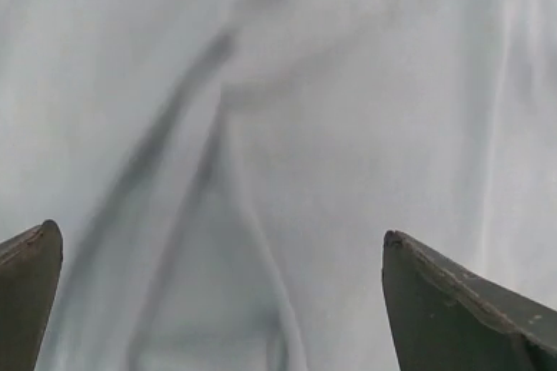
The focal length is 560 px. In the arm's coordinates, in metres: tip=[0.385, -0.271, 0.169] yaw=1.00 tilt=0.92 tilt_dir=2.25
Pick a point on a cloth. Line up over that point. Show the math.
Cloth: pixel (235, 52)
Spot straight below the gripper: (116, 199)
Error right in the image ≈ 0.063 m
Error up in the image ≈ 0.080 m
Image right, in the arm's axes = (cos(yaw), sin(yaw)) = (cos(1.00), sin(1.00)) = (0.540, 0.841)
Image up, in the arm's axes = (-sin(yaw), cos(yaw)) = (-0.841, 0.540)
Move = error right × image right + error up × image up = 0.063 × (0.540, 0.841) + 0.080 × (-0.841, 0.540) = (-0.033, 0.096) m
New position = tip + move = (0.385, -0.271) + (-0.033, 0.096) = (0.352, -0.175) m
Distance to move = √((-0.033)² + 0.096²) = 0.102 m
Lined up before the move (within 0.02 m)? 0.102 ≥ 0.02, so no
